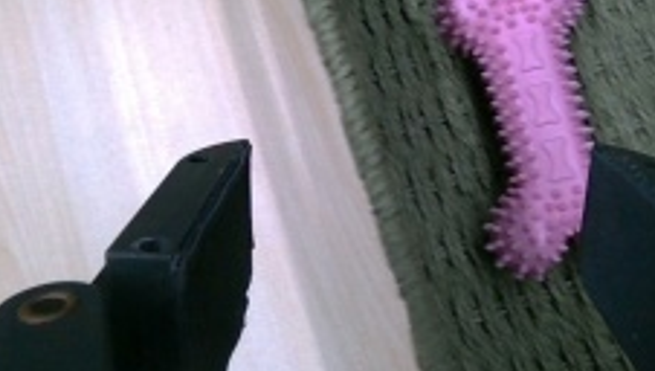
point (x=644, y=250) distance from lens:
82 mm.
nearer of point (x=392, y=328) and the pink spiky bone toy at (x=531, y=102):
The pink spiky bone toy at (x=531, y=102).
farther of point (x=357, y=33) and point (x=340, y=68):
Point (x=357, y=33).
point (x=581, y=47) depth value:
248 mm.
lens-to-point (x=201, y=24) distance:
281 mm.
